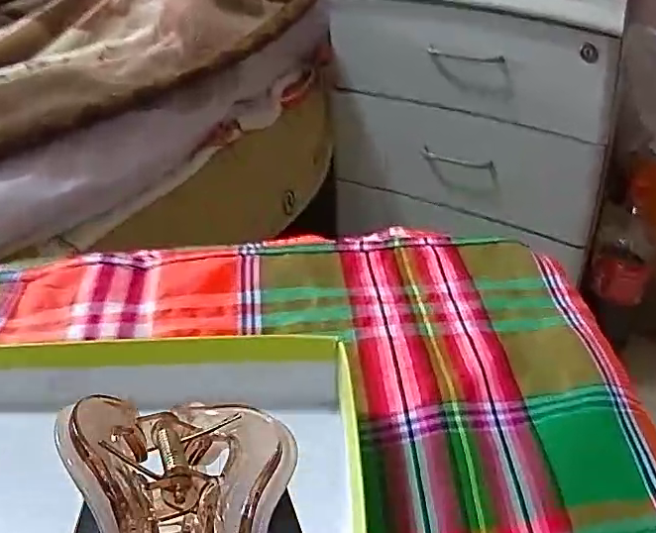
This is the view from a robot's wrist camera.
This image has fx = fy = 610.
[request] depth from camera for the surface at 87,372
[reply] 9.0 in
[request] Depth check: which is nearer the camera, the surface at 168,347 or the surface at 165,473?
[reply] The surface at 165,473
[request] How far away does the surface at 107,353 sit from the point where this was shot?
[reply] 8.9 in
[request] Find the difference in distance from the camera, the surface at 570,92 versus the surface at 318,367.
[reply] 17.8 in
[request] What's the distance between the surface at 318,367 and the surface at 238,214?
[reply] 23.0 in
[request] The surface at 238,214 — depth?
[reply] 31.2 in
